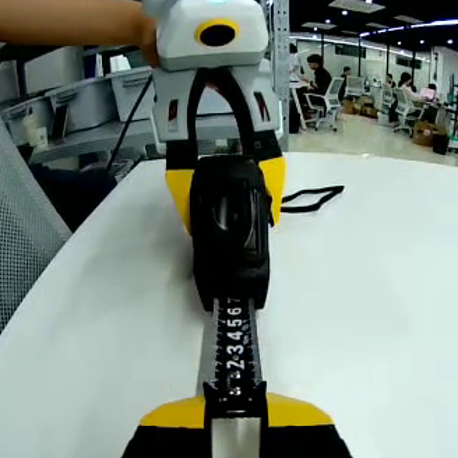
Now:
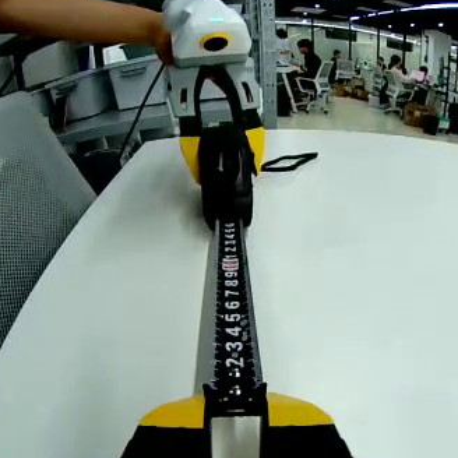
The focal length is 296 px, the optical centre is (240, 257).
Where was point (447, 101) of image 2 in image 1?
[456, 119]
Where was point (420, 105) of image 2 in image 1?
[430, 124]
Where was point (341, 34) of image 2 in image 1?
[350, 50]
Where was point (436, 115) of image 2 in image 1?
[446, 134]
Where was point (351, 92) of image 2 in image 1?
[360, 110]
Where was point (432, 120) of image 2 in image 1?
[442, 140]
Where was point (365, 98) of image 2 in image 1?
[374, 116]
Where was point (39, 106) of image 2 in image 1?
[38, 115]
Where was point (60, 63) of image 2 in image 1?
[65, 70]
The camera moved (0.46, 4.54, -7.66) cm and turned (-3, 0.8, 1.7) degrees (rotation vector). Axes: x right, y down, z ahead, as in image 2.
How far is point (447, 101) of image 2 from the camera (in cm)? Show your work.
In image 1: (456, 119)
Lens distortion: too large to triangulate
Estimated depth ≈ 329.9 cm
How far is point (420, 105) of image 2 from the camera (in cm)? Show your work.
In image 1: (430, 124)
Lens distortion: too large to triangulate
Estimated depth ≈ 358.9 cm
